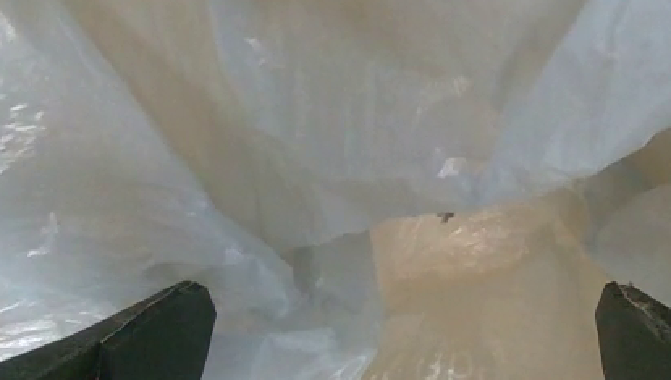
In this picture, how far from the camera is the surface at (168,295)? A rough figure will do. Say it as you would aloud.
Fourteen centimetres.
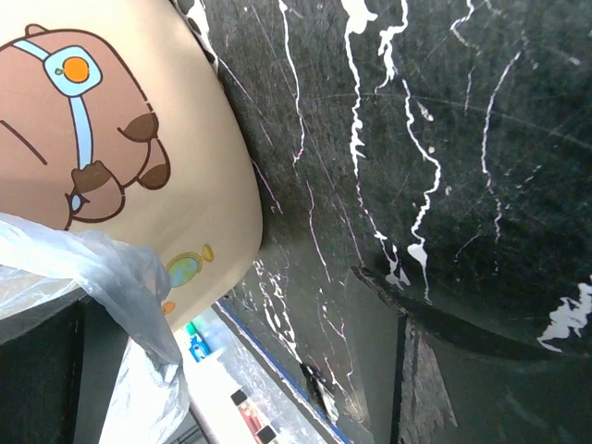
In this picture, how far from the camera is the surface at (5,108)? A rough figure will do. Say it as you would aloud.
Twelve centimetres.
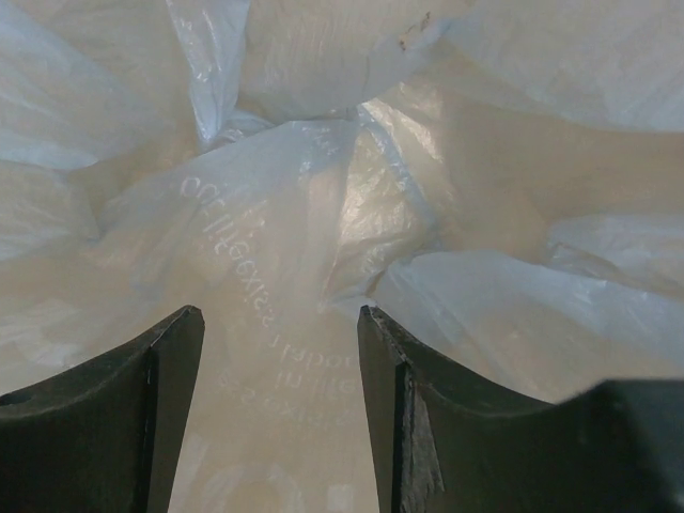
In this picture, how far from the camera is the surface at (124,426)? A rough figure will do. Say it as you would aloud.
Eight centimetres.
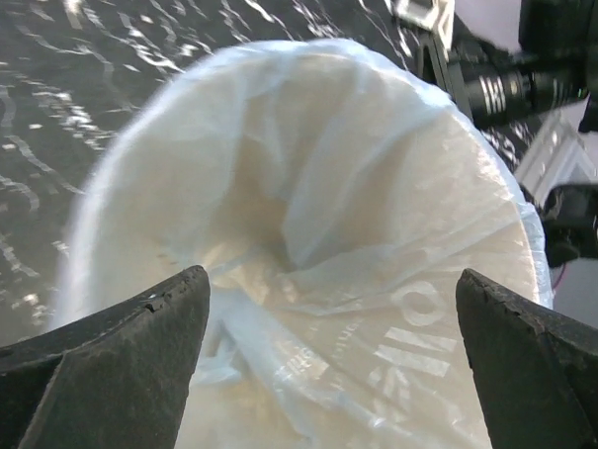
In this picture, how far from the camera is the surface at (364,122)? A rough figure will do. Say it as you would aloud.
Twenty-four centimetres.
